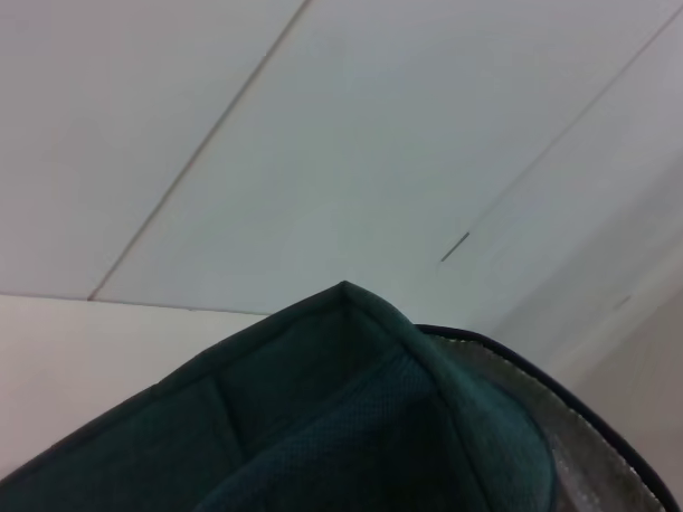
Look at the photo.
Input: Is the separation between pixel (529, 135) and the camera under 200 centimeters? True or false?
Output: true
Input: Which is closer to the camera if you compare pixel (504, 273) and pixel (625, 304)?
Output: pixel (504, 273)
Input: Which one's nearer, pixel (594, 322) or pixel (63, 32)?
Output: pixel (63, 32)
Input: Depth order question: does pixel (171, 6) come after pixel (547, 264) going away from the camera? True or false?
Output: false
Input: Quick check: how far is pixel (547, 264) from pixel (171, 6)?
Output: 70.1 centimeters
